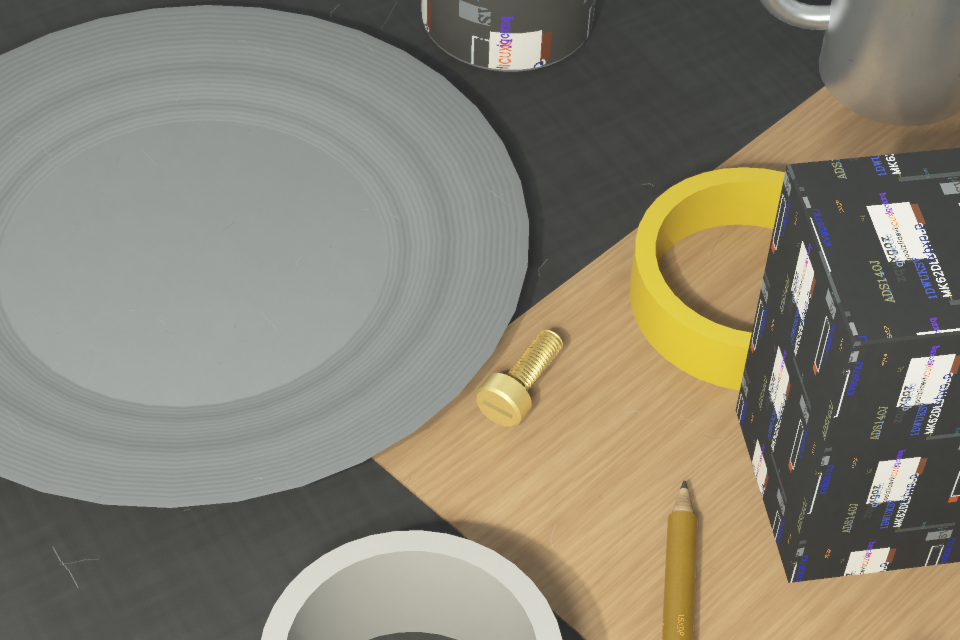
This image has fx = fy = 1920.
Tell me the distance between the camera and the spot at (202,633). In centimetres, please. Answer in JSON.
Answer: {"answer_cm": 63.0}
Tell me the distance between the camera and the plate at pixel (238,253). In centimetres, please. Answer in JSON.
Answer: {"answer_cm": 73.2}
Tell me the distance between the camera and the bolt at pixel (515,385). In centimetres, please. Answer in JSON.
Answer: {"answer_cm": 67.6}
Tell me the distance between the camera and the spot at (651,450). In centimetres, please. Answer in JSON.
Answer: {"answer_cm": 68.2}
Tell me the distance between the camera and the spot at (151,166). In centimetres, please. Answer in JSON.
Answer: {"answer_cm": 76.1}
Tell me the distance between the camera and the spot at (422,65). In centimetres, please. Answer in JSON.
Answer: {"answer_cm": 78.1}
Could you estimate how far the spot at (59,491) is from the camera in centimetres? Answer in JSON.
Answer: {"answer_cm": 64.1}
